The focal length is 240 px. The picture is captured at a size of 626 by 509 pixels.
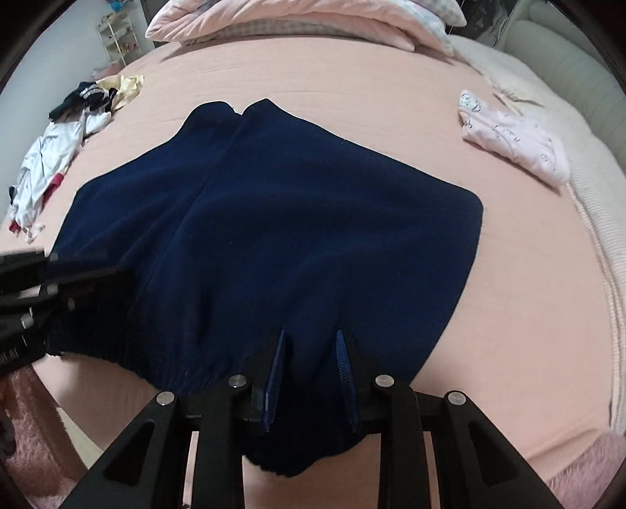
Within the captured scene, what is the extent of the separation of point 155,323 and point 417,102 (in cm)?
41.7

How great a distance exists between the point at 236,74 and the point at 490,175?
44.8 cm

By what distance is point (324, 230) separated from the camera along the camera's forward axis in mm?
167

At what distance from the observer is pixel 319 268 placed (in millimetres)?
152

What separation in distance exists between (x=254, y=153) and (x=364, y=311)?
0.160 m

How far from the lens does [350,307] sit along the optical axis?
0.481 feet

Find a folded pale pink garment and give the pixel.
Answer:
(513, 141)

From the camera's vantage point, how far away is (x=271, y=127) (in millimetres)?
205

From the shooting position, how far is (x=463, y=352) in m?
0.142

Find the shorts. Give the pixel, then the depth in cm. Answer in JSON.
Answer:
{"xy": [274, 219], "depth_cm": 16.7}

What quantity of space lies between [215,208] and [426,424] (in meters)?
0.178

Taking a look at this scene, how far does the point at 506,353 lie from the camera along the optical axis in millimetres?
138

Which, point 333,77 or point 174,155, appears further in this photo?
point 333,77

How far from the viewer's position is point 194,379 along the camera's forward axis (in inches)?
5.03

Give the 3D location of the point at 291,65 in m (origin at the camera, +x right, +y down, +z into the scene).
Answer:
(-0.038, -0.379, 0.324)

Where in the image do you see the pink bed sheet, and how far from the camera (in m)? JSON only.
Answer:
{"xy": [351, 82], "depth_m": 0.289}

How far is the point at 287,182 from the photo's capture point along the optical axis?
0.177m

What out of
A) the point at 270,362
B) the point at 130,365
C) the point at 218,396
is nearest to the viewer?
the point at 218,396

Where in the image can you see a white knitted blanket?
(579, 184)

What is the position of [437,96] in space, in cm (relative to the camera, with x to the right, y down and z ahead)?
(21.4, -29.6, 28.6)

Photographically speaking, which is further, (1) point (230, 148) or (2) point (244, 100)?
(2) point (244, 100)
